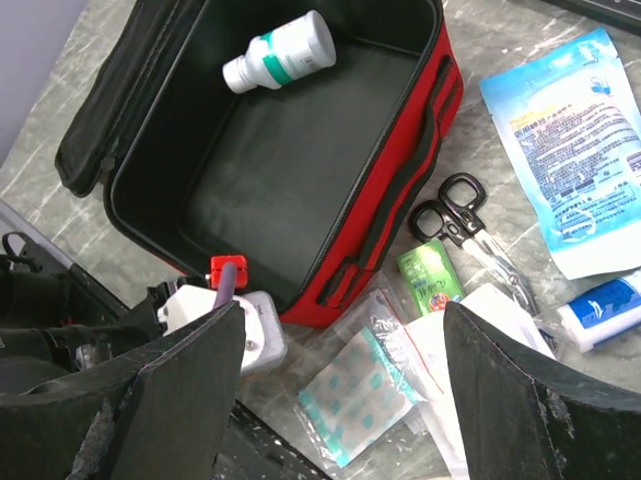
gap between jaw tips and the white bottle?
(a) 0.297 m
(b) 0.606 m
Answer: a
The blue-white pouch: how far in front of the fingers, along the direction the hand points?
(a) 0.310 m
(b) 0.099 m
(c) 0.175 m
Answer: c
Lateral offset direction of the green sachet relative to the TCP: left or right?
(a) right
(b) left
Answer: a
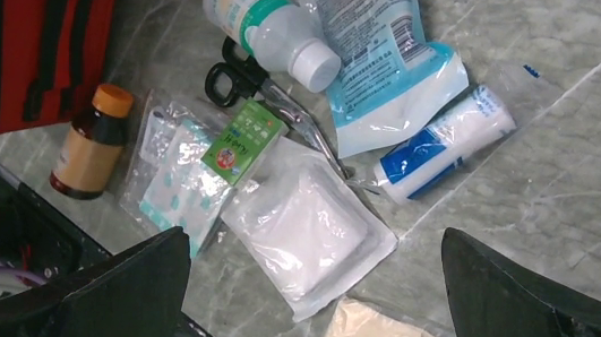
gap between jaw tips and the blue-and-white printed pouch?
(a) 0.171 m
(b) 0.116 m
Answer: a
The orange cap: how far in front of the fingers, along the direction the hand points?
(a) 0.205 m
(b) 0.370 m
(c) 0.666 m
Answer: a
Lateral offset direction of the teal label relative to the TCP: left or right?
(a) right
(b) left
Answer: b
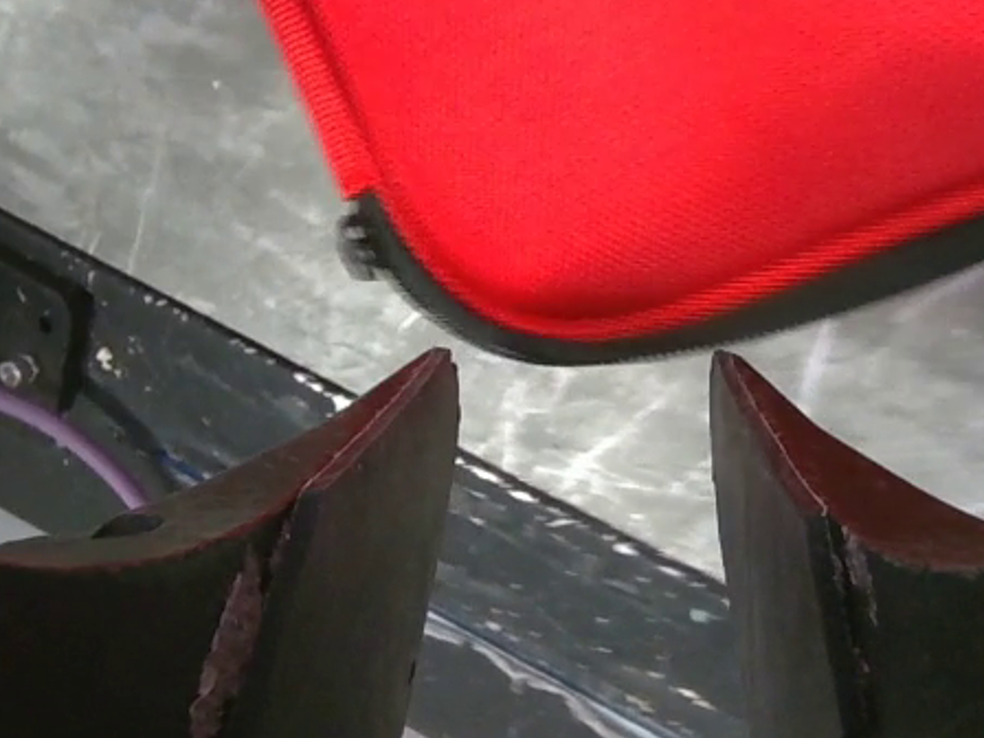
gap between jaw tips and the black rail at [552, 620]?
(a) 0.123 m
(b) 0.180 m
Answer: b
